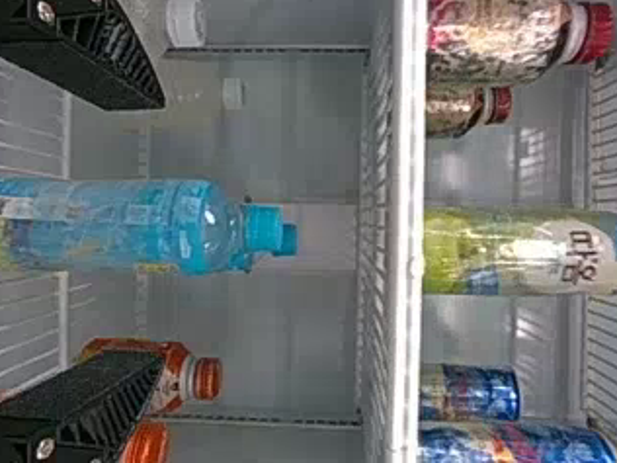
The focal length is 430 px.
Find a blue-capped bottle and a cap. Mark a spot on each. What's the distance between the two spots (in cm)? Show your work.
Blue-capped bottle: pixel (45, 223), depth ≈ 26.2 cm
Cap: pixel (264, 215), depth ≈ 28.3 cm
Difference in the image plane ≈ 13.4 cm
Depth difference = 28.3 - 26.2 = 2.1 cm
Total distance = √(difference in the image plane² + depth difference²) = √(13.4² + 2.1²) = 13.6 cm
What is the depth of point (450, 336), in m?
0.555
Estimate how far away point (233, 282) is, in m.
0.562
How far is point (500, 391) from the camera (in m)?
0.384
